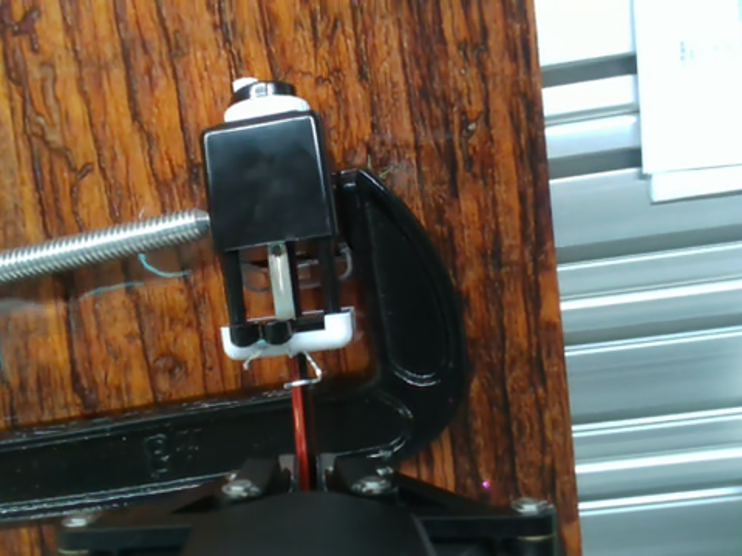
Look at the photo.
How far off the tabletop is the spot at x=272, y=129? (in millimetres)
Roughly 80 mm.
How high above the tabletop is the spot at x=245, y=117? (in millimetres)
Roughly 73 mm.
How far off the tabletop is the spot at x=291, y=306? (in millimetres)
Roughly 90 mm.
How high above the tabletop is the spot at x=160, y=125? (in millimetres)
Roughly 0 mm.
